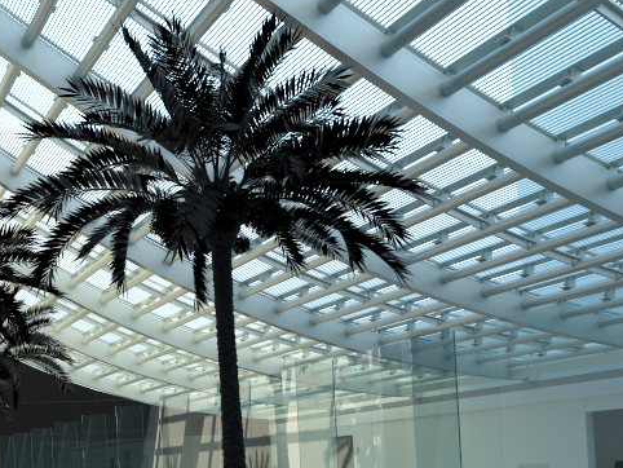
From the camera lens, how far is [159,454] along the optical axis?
802 inches

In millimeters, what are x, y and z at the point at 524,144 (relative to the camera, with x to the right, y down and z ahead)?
(2876, -1177, 15727)

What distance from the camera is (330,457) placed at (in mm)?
13606

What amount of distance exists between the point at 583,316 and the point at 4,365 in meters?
23.2

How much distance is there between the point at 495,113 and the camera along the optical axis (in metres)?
15.6

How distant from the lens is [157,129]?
12.3 meters

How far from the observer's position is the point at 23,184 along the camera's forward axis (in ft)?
82.5

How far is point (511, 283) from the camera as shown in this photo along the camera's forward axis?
70.1 feet

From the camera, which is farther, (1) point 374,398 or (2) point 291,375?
(2) point 291,375

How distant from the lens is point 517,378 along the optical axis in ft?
33.8

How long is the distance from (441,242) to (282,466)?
21.5ft

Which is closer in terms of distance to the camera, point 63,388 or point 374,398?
point 374,398

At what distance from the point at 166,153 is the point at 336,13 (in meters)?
6.08

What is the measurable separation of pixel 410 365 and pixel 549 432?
2561mm

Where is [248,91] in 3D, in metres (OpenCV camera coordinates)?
(-0.78, -1.72, 14.54)

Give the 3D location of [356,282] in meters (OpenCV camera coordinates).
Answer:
(0.91, 1.00, 23.24)

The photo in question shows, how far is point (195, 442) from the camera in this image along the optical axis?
60.8ft

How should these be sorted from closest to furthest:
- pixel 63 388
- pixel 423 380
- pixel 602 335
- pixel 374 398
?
1. pixel 602 335
2. pixel 423 380
3. pixel 374 398
4. pixel 63 388

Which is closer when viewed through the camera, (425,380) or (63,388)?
(425,380)

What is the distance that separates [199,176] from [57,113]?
9104mm

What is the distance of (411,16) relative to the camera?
14.8 m

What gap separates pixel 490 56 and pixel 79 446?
1576 cm

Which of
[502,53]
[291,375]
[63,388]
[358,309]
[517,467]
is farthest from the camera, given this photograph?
[63,388]
